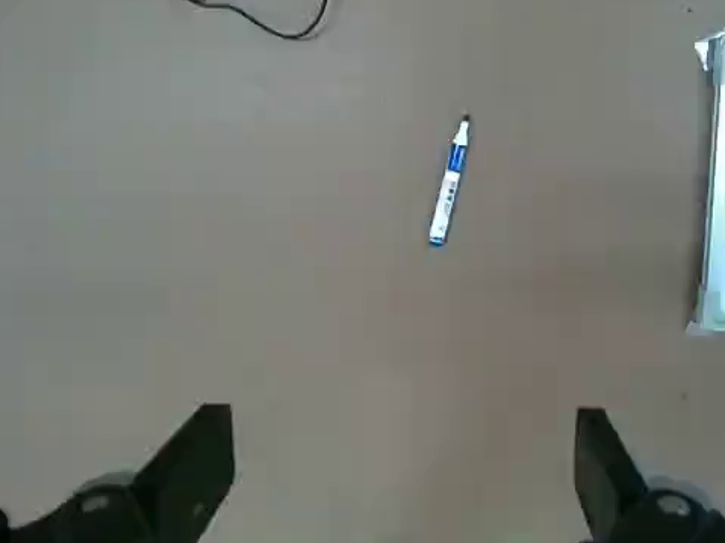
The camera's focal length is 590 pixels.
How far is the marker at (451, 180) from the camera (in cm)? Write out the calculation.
True size ≈ 13.8 cm
Edge pixels: (435, 246), (467, 115)
Size in pixels = sqrt((467 - 435)^2 + (246 - 115)^2) = 135 px
Distance = focal length * true size / size in pixels = 590 * 13.8 / 135 = 60.3 cm
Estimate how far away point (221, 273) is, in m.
0.63
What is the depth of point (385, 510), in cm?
67.0
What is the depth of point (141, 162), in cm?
61.7
